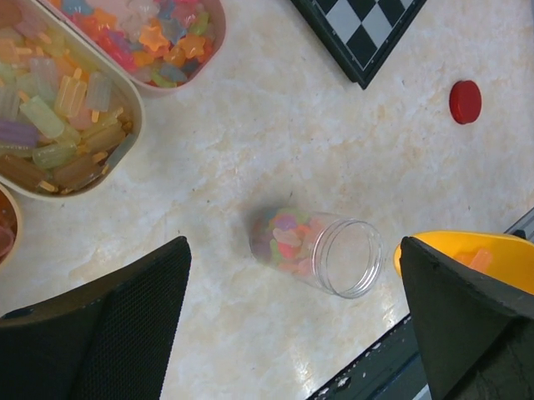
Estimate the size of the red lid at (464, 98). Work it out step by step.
True size ≈ 6.0 cm
Opposite edges: (462, 81), (468, 122)
Size in pixels = √((468 - 462)² + (122 - 81)²) = 41 px
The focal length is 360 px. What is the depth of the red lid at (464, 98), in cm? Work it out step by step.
Depth = focal length × true size / size in pixels = 360 × 6.0 / 41 = 52.7 cm
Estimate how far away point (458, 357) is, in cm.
9.7
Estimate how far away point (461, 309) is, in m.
0.09
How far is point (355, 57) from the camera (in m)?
0.39
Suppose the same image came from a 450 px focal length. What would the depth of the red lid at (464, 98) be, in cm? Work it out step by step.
Depth = focal length × true size / size in pixels = 450 × 6.0 / 41 = 65.9 cm
